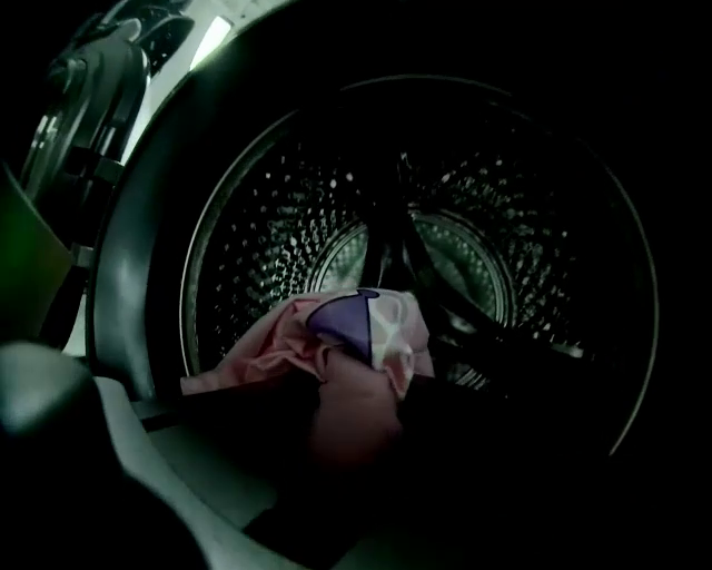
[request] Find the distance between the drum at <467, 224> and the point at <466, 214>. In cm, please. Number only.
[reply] 3.3
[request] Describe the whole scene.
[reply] The camera looks through a round opening into a dark metal drum with many small shiny spots on its walls. A crumpled pink cloth with a purple and white design is at the front of the drum. Parts of the open door and some blurry pale shapes show along the left side.
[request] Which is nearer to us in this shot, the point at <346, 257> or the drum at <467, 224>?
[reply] drum at <467, 224>
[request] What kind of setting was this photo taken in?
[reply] It looks into the open front of a dark washing machine or dryer.
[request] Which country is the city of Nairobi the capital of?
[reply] Nairobi is the capital of Kenya.
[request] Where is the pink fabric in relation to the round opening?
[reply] In the lower part of the opening
